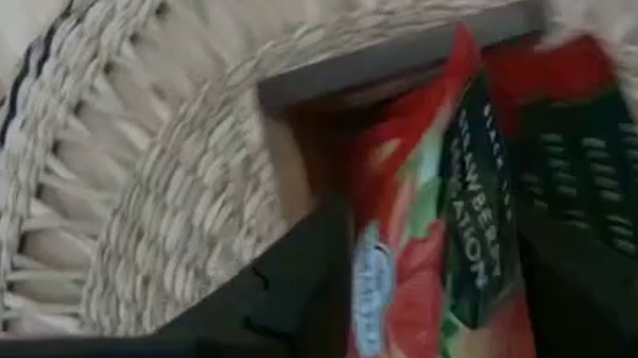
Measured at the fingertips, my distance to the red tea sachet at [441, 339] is 0.029 m.
